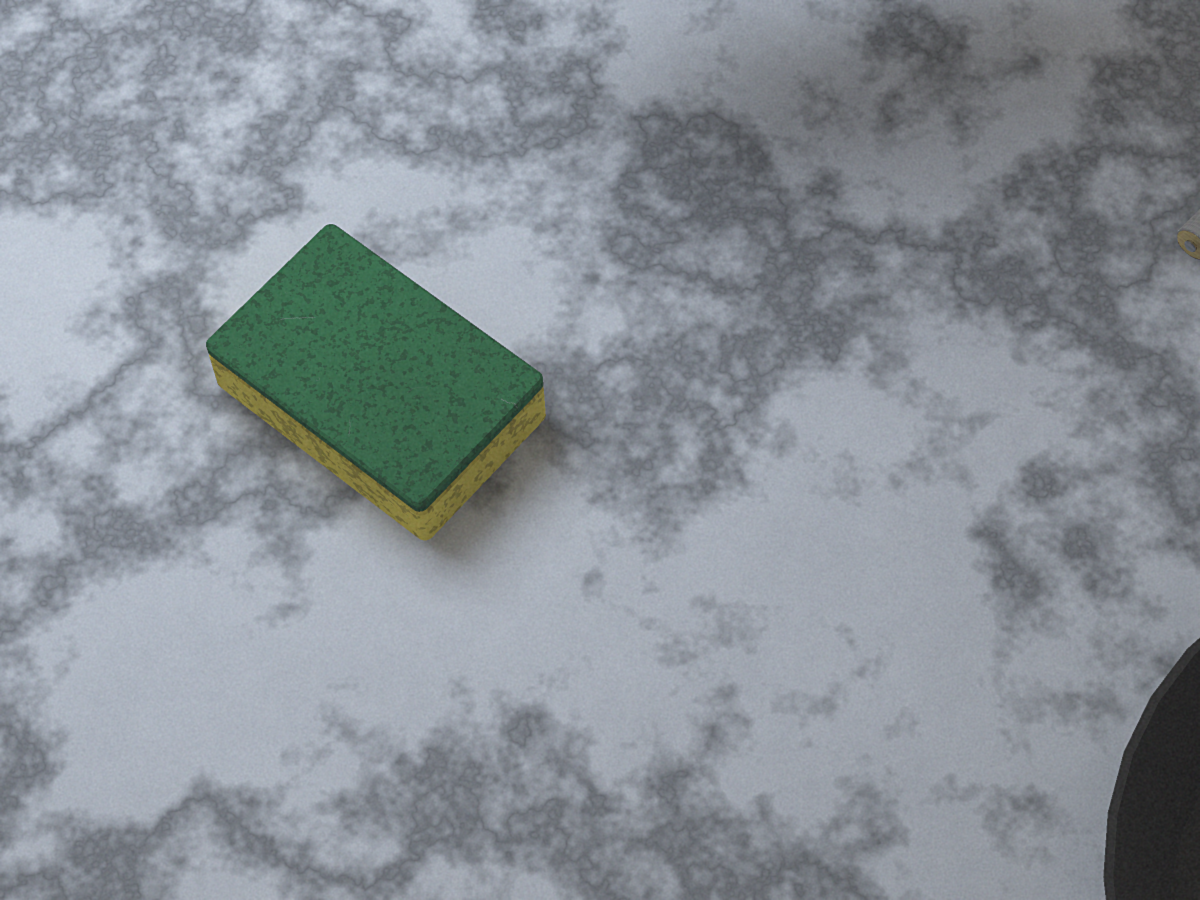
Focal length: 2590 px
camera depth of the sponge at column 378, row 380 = 0.890 m
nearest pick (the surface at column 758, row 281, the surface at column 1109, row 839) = The surface at column 1109, row 839
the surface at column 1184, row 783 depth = 0.832 m
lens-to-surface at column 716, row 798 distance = 0.848 m
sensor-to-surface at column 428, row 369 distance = 0.892 m
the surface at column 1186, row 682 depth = 0.820 m
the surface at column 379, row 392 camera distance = 0.888 m
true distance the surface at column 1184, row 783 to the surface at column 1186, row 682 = 0.036 m
